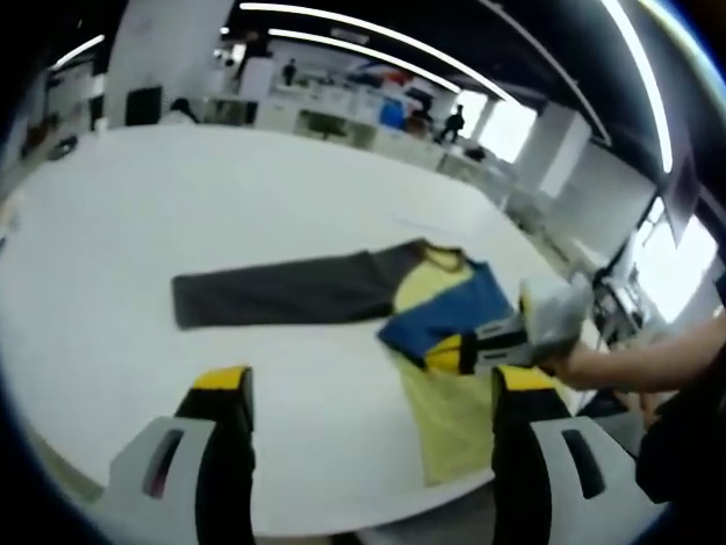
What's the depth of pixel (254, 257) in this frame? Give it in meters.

Somewhere near 0.359 meters.

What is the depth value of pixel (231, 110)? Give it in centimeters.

About 283.3 centimeters.

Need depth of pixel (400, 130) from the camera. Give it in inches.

Estimated at 86.9 inches.

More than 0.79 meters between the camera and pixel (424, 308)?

No.

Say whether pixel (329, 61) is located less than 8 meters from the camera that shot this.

Yes.

